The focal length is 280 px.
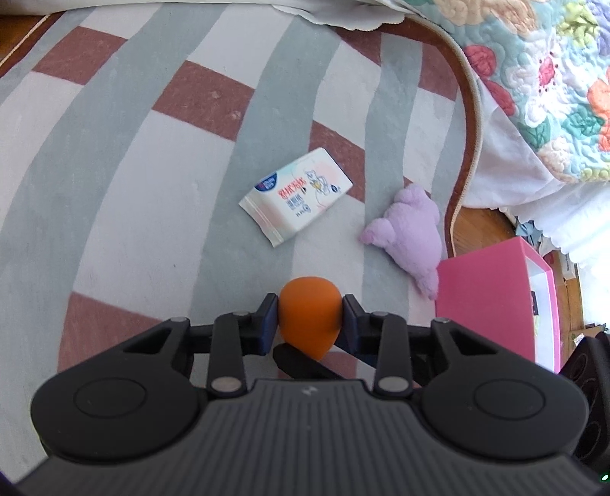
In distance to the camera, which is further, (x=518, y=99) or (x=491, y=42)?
(x=518, y=99)

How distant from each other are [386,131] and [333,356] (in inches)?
10.28

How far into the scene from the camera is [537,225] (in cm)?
49.8

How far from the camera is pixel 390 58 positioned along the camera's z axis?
31.8 cm

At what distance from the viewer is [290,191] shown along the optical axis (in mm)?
192

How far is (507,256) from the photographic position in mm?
224

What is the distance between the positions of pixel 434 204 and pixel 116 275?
294 millimetres

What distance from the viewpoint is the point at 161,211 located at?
159 millimetres

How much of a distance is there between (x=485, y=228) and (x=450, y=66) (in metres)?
0.320

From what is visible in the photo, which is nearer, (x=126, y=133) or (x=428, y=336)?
(x=428, y=336)

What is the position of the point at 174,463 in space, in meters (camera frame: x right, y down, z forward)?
(-0.024, 0.041, 0.034)

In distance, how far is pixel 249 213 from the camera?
0.626ft

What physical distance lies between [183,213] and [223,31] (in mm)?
196

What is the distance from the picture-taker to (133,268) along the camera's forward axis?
13.9 centimetres

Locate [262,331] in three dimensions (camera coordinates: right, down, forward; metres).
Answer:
(-0.017, 0.036, 0.103)

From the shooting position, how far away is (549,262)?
24.86 inches

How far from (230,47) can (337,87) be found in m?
0.126

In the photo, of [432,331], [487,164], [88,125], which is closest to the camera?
[432,331]

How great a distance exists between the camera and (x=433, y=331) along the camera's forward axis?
0.294 feet

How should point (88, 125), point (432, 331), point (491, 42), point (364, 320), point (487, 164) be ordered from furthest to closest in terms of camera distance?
point (487, 164) > point (491, 42) > point (88, 125) > point (364, 320) > point (432, 331)

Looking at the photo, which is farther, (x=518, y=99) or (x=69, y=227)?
(x=518, y=99)

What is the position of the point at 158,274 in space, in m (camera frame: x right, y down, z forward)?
(-0.087, 0.022, 0.147)

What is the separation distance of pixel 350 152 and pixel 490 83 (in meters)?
0.201
